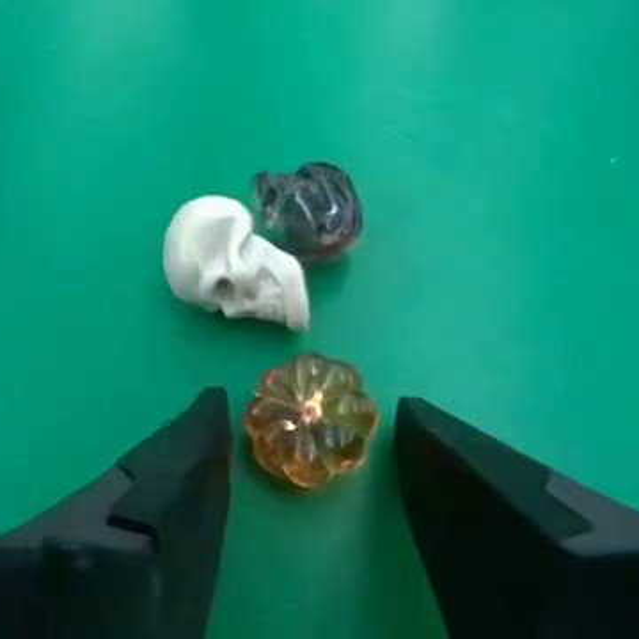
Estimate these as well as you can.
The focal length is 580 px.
**Check whether the pumpkin measures more than 6 cm from side to side.
A) No
B) Yes**
A)

**Check whether the white skull located at <228, 263> measures more than 1 cm from side to side.
A) Yes
B) No**
A)

**I want to know how far the pumpkin is from the camera.
A) 28.5 cm
B) 17.1 cm
C) 6.2 cm
D) 10.3 cm**
D)

**How much distance lies between the white skull located at <228, 263> and the smoky grey skull located at <307, 203>, point to point in cm?**
2.1 cm

